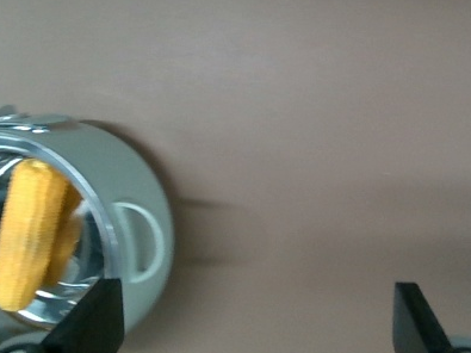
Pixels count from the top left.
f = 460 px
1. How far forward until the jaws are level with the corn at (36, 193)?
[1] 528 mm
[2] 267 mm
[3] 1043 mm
2
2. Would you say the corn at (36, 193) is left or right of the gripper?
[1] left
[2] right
1
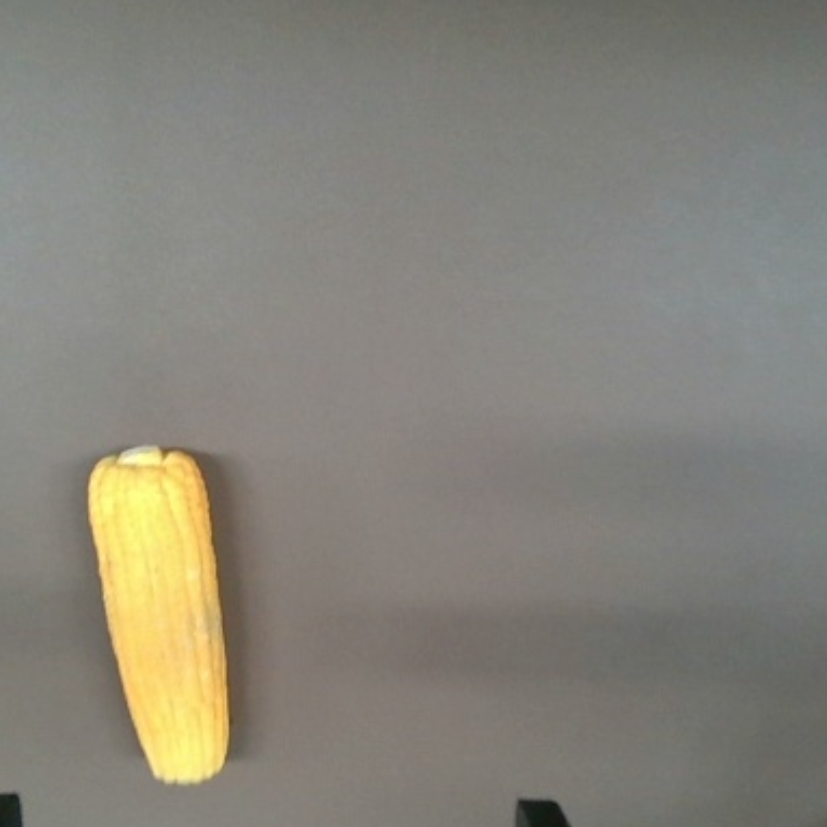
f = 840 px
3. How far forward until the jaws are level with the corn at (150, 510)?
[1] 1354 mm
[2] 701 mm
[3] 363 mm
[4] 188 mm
4
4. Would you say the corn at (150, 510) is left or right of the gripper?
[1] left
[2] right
1
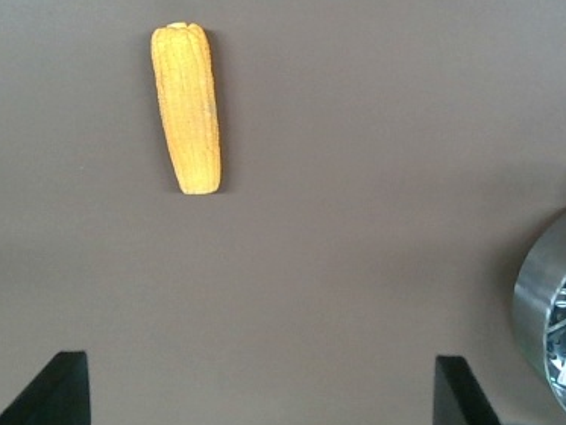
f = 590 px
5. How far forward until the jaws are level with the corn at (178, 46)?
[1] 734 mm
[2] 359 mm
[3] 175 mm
2
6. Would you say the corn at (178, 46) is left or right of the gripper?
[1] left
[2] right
1
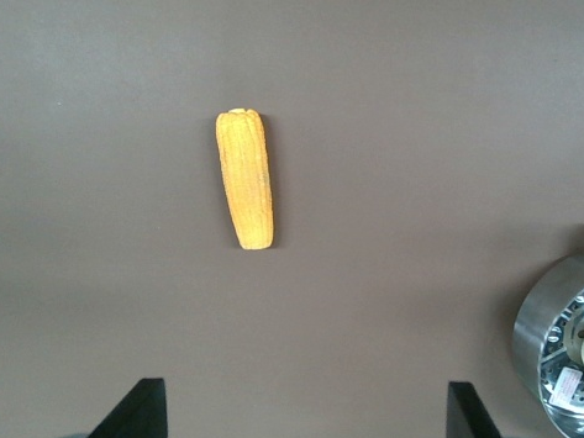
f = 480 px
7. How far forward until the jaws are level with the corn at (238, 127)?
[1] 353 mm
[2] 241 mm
1
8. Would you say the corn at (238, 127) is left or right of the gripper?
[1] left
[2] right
1
